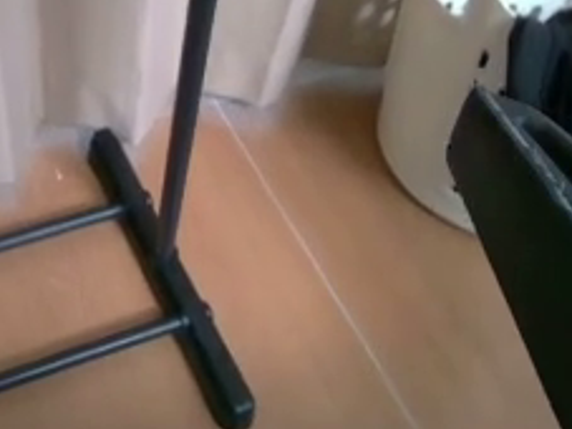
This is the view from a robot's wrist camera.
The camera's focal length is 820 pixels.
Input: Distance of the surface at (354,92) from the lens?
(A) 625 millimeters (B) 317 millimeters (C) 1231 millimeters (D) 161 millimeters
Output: C
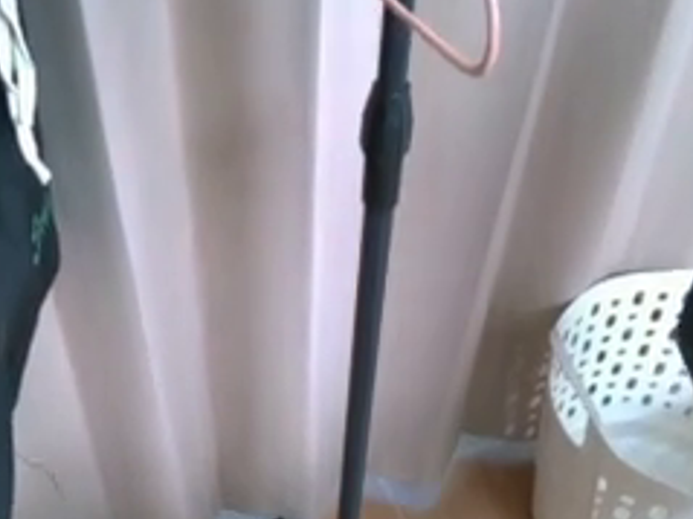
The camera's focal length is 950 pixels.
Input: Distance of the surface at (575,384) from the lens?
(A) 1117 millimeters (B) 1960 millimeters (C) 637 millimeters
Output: A
